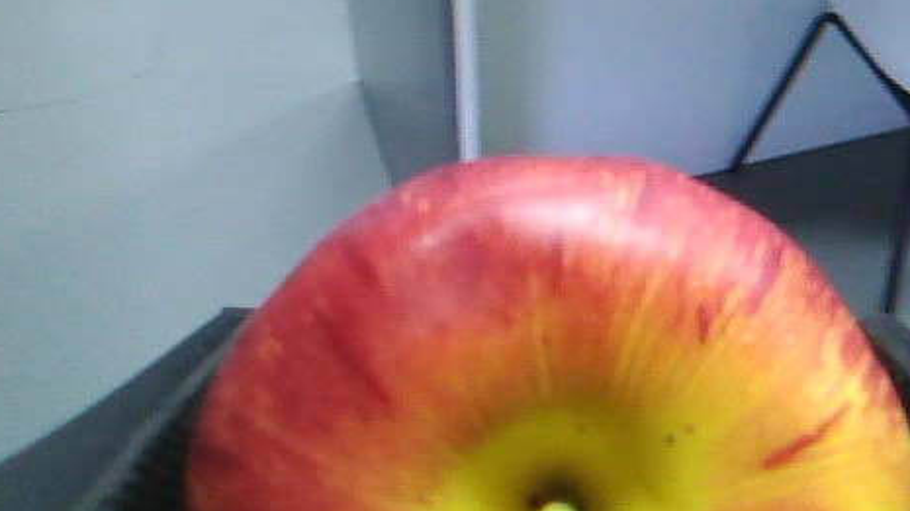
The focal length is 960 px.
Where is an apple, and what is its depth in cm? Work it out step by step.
Location: (556, 398)
Endpoints: (206, 399), (897, 399)
Span in the image = 897 - 206 = 691 px
Actual span: about 6.6 cm
Depth = focal length * actual span / span in the image = 960 * 6.6 / 691 = 9.2 cm
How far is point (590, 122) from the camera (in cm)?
164.4
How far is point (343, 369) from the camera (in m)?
0.09
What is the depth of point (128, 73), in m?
1.99
